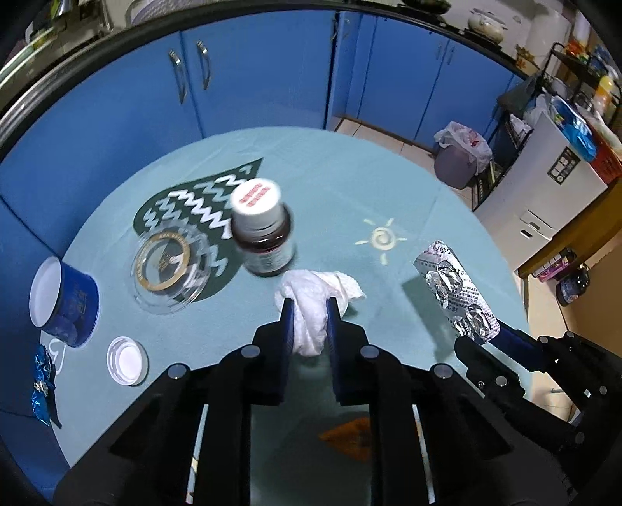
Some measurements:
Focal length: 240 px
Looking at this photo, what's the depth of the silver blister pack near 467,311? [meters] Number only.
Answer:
0.123
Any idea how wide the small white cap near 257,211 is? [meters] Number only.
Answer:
0.030
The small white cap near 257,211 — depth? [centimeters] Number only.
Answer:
13.3
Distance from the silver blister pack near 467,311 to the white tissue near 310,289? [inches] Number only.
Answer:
4.0
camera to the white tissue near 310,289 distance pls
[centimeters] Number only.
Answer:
11.6
